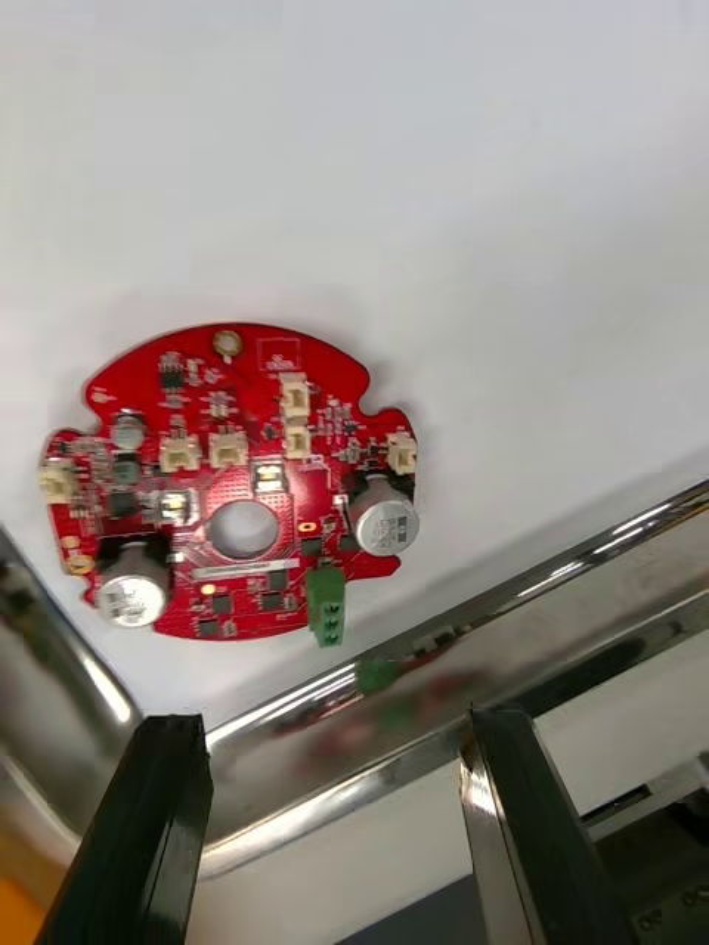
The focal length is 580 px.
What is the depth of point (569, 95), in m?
0.143
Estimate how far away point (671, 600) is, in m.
0.159
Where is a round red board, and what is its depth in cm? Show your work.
Position in the image: (229, 486)
Endpoints: (38, 473), (414, 492)
Apparent span = sqrt((414 - 38)**2 + (492 - 473)**2) = 376 px
Actual span ~ 8.9 cm
Depth = focal length * actual span / apparent span = 580 * 8.9 / 376 = 13.7 cm
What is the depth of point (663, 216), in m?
0.155
